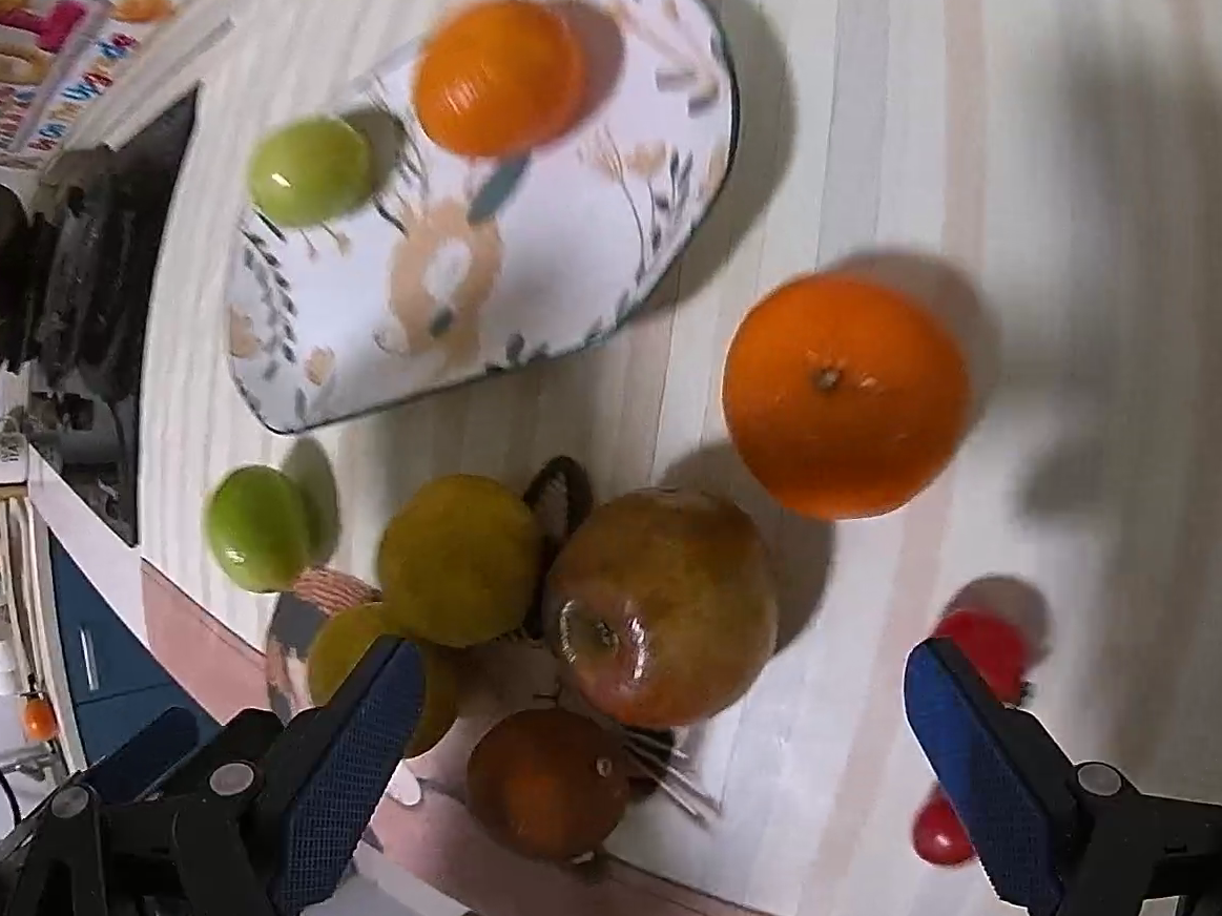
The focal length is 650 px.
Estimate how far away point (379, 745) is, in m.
0.091
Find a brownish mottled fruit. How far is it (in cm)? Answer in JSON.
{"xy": [658, 597], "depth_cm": 14.9}
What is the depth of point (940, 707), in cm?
9.5
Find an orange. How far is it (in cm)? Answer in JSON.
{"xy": [845, 398], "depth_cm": 13.6}
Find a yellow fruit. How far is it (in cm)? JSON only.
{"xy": [459, 564], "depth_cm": 18.7}
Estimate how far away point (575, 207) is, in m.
0.208
